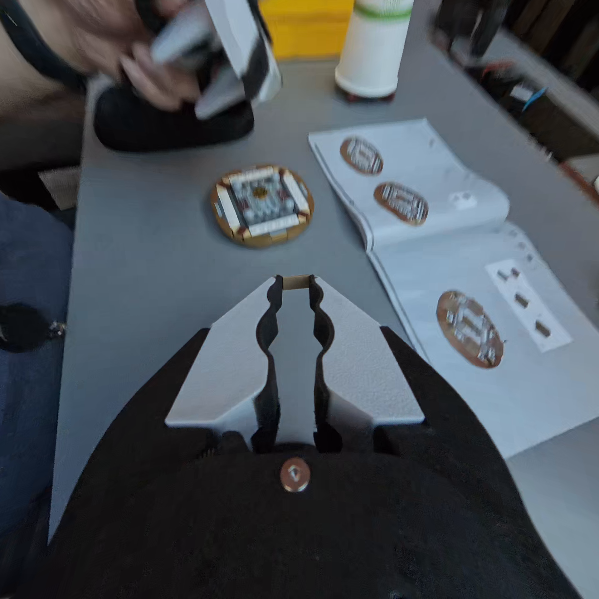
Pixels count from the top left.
The spot at pixel (251, 321) — depth?
a: 46.3 cm b: 9.8 cm c: 21.3 cm d: 4.5 cm
=> b: 9.8 cm
Estimate depth: the spot at pixel (117, 260).
a: 23.2 cm b: 34.7 cm
=> a: 23.2 cm
Is it the white cup at (372, 48) or the grey table at (146, 259) that's closer to the camera?
a: the grey table b: the white cup
=> a: the grey table
Q: distance between the open instruction booklet at (437, 259) and the black pouch at (172, 129)?
a: 56.7 cm b: 32.7 cm
=> b: 32.7 cm
How far does the camera sit from the black pouch at (172, 129)?
a: 41.5 cm b: 28.8 cm
=> b: 28.8 cm
